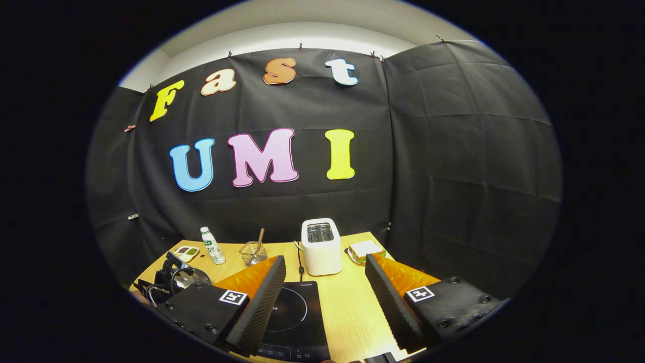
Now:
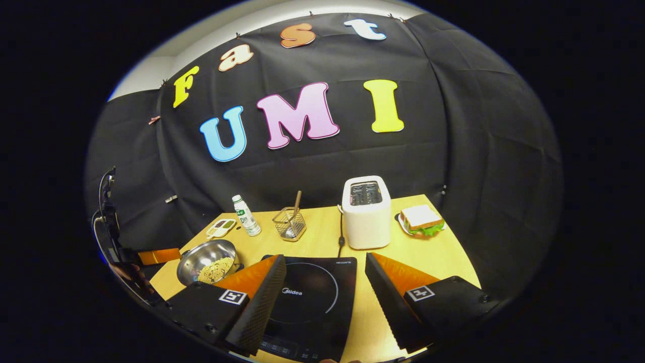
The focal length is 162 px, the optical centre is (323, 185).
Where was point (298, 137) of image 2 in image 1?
[261, 179]
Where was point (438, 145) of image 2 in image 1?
[384, 188]
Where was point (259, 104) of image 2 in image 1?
[230, 140]
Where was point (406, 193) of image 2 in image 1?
[354, 231]
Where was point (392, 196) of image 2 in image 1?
[341, 234]
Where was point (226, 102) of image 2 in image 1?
[199, 130]
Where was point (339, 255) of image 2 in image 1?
[301, 280]
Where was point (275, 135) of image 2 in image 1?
[240, 174]
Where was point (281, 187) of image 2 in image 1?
[242, 221]
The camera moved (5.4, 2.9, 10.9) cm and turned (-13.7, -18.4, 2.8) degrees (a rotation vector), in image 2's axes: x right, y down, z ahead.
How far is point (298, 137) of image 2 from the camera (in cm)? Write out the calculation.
Same point in image 1: (261, 179)
Lens distortion: too large to triangulate
Estimated depth ≈ 78.6 cm
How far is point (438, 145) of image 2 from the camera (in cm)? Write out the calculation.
Same point in image 1: (384, 188)
Lens distortion: too large to triangulate
Estimated depth ≈ 75.6 cm
